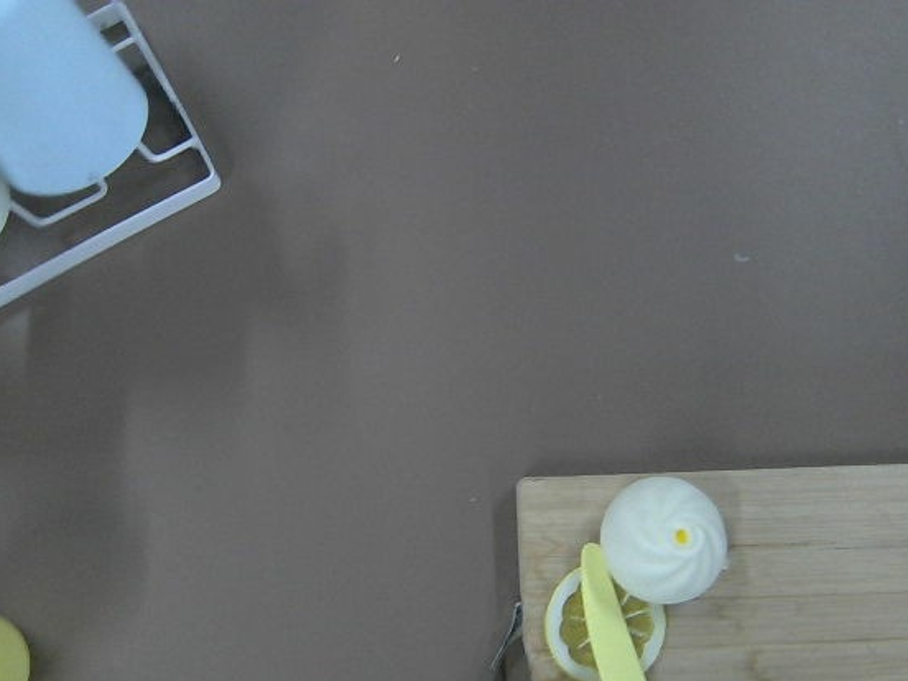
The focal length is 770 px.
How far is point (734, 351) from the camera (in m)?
0.426
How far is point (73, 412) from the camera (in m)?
0.428
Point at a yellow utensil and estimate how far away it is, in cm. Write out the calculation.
Position in the image: (624, 678)
Endpoints: (601, 679), (638, 665)
Size in the image = √((638 - 601)² + (679 - 665)²) = 40 px
True size ≈ 1.8 cm
Distance from the camera = focal length · true size / size in the image = 770 · 1.8 / 40 = 34.6 cm
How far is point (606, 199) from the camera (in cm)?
45.2
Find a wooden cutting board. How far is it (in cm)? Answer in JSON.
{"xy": [816, 670], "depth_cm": 36.8}
